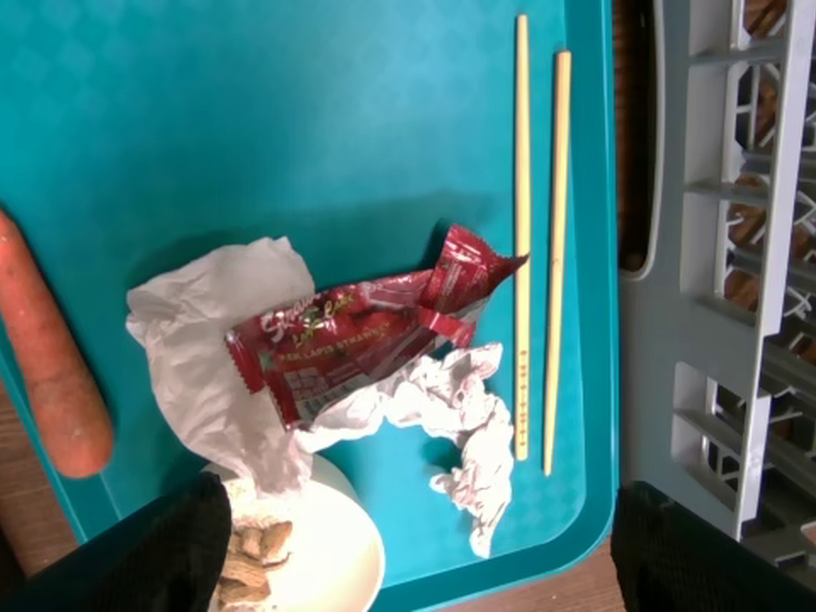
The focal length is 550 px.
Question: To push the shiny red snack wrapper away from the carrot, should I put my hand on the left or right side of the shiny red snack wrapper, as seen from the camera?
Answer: left

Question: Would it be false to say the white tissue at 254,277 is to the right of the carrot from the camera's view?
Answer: no

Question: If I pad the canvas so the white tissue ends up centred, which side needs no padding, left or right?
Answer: right

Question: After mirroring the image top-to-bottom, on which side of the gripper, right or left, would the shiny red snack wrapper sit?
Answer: left

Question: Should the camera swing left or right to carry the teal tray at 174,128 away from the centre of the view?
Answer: right

